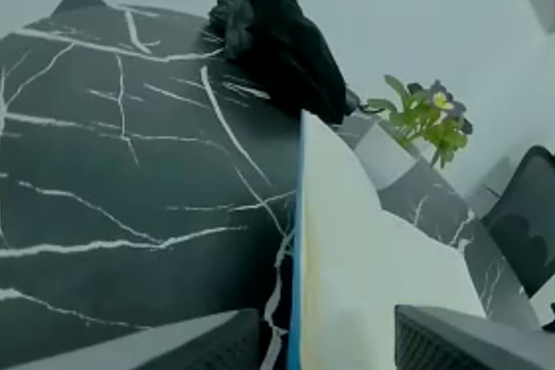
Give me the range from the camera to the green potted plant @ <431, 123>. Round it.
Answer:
30 cm
